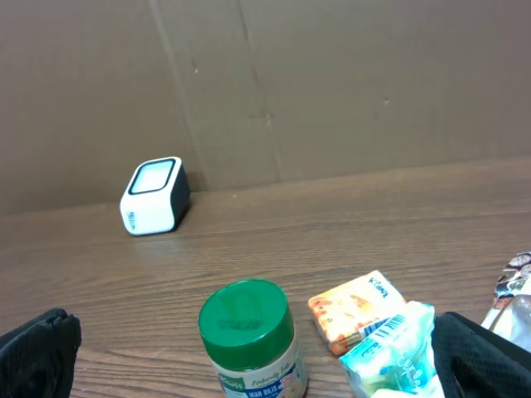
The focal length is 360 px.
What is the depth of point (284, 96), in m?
0.58
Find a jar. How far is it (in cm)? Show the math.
Pixel: (249, 336)
Endpoints: (207, 353), (294, 333)
Size in pixels = sqrt((294 - 207)**2 + (353 - 333)**2) = 89 px
True size ~ 6.1 cm
Depth = focal length * true size / size in pixels = 360 * 6.1 / 89 = 24.7 cm
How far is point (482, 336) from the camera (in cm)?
7.8
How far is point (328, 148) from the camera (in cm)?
60.7
